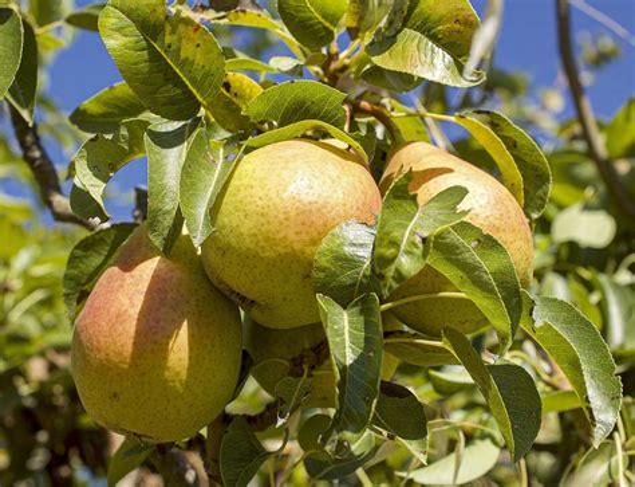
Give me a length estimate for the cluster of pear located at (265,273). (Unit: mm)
191
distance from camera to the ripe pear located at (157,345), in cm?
61.2
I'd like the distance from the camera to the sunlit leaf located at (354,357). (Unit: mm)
548
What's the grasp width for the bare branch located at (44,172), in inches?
0.5
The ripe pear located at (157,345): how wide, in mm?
70
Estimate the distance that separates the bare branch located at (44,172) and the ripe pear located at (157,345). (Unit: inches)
9.7
